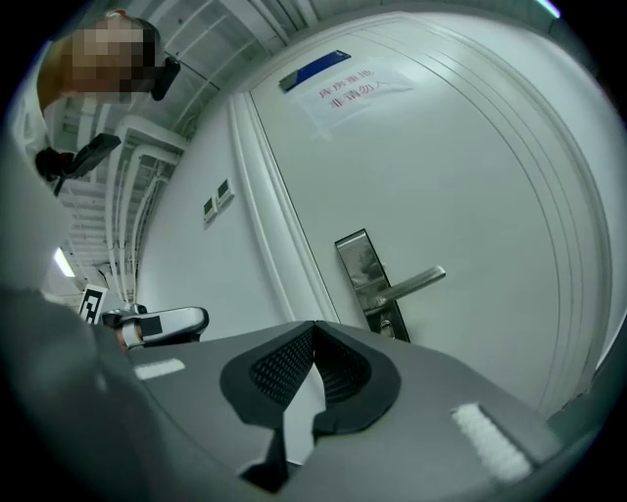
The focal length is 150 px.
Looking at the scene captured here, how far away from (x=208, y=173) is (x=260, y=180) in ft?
1.232

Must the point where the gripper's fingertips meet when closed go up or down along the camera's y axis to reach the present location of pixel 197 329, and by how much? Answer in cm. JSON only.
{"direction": "down", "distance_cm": 3.9}

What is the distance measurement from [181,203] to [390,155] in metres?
0.991

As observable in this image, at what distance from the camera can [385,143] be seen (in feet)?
0.837

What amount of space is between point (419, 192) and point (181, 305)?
115.5 centimetres

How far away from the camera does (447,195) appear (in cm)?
21.1

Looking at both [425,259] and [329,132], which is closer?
[425,259]

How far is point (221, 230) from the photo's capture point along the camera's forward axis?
0.467m

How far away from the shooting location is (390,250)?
262 mm

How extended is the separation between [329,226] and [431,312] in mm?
272

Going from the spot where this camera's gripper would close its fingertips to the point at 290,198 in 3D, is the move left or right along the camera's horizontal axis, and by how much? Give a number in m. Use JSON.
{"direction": "left", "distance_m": 0.054}

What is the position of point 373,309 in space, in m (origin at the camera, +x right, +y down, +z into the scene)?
(0.117, 0.120, 0.272)

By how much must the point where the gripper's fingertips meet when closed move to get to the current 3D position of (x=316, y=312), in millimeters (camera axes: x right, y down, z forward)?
(11, 87, 207)

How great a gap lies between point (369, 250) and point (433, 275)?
0.396ft

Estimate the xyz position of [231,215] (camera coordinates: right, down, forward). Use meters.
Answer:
(-0.274, -0.112, 0.443)

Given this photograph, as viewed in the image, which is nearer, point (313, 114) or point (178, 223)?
point (313, 114)

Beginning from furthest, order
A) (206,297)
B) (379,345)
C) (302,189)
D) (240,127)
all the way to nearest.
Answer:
(206,297) → (240,127) → (302,189) → (379,345)

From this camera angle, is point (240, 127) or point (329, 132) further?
point (240, 127)

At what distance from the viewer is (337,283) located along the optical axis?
0.999 ft

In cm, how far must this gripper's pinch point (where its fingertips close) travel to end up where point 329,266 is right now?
21.0

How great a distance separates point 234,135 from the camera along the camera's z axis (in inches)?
17.26

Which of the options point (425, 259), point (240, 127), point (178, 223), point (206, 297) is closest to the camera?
point (425, 259)

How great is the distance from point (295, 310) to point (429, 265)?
297 mm

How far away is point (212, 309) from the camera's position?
50.8cm

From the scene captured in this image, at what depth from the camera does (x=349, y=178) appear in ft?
0.959

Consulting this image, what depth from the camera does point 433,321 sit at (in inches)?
9.01

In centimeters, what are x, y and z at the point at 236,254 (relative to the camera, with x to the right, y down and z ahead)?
(-24.5, 1.7, 43.0)
